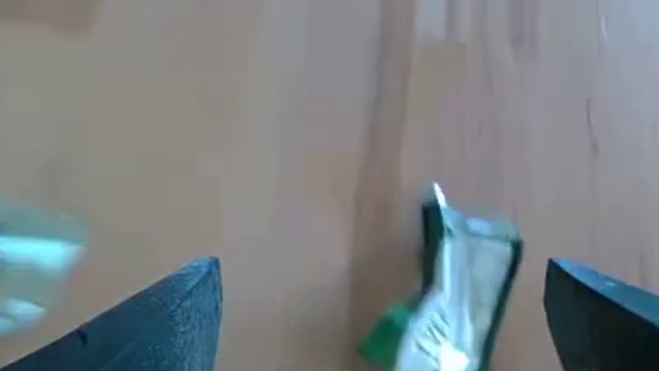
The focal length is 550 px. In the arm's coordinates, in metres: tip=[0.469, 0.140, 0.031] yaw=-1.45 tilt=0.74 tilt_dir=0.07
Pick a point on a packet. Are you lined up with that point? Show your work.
Packet: at (454, 321)
Spot straight below the gripper: (373, 306)
Error right in the picture ≈ 0.020 m
Error up in the picture ≈ -0.003 m
Picture right, in the arm's axes = (cos(yaw), sin(yaw)) = (cos(-1.45), sin(-1.45)) = (0.121, -0.993)
Picture up, in the arm's axes = (-sin(yaw), cos(yaw)) = (0.993, 0.121)
Move = error right × picture right + error up × picture up = 0.020 × (0.121, -0.993) + (-0.003) × (0.993, 0.121) = (-0.001, -0.020) m
Goal = tip + move = (0.469, 0.140) + (-0.001, -0.020) = (0.468, 0.120) m
Length of the move = √((-0.001)² + (-0.020)²) = 0.02002 m
Lined up (within 0.02 m)? 0.02002 ≥ 0.02, so no
